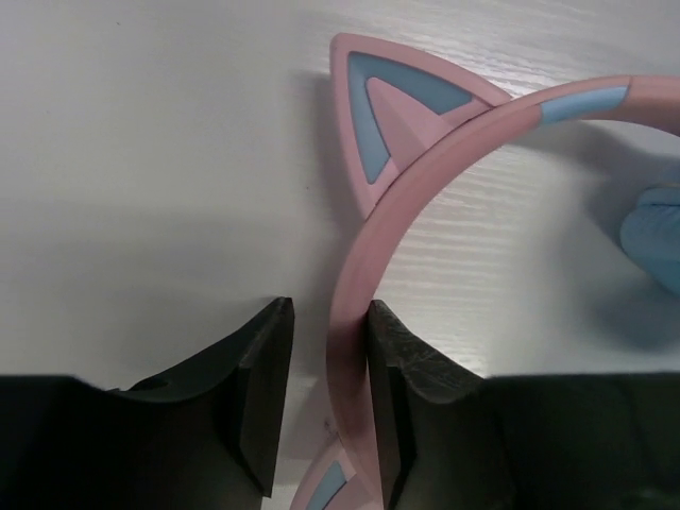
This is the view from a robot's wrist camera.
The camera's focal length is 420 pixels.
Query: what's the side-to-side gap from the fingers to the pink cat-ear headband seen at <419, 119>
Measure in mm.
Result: Right by 28 mm
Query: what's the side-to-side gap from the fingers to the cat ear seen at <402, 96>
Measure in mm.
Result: Right by 23 mm
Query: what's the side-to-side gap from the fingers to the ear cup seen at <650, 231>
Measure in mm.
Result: Right by 111 mm
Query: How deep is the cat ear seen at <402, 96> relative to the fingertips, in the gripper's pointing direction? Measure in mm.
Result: 31 mm
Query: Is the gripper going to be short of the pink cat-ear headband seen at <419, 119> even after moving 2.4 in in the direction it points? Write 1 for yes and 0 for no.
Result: 0
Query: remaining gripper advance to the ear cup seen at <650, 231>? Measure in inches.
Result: 0.6 in
